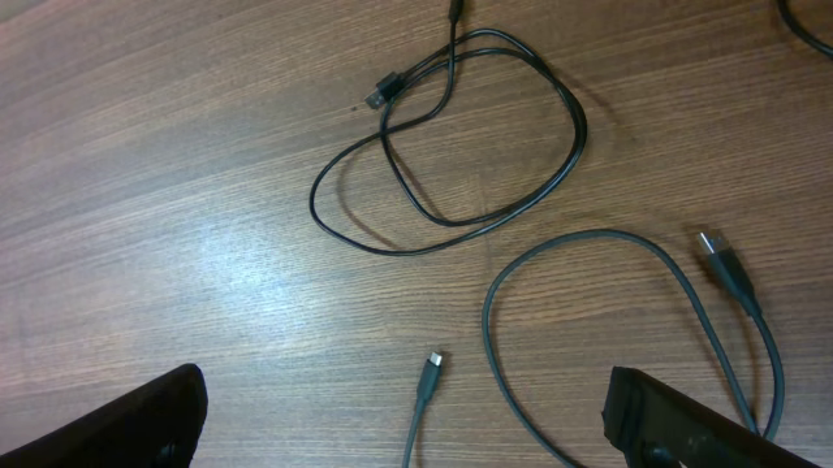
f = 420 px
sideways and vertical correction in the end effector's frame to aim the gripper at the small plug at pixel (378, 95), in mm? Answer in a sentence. Aligning the claw with the small plug at pixel (378, 95) in the gripper frame takes 26 millimetres to the left and 36 millimetres up.
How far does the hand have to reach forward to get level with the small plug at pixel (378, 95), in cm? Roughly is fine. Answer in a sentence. The forward distance from the fingertips along the approach axis to the small plug at pixel (378, 95) is 24 centimetres.
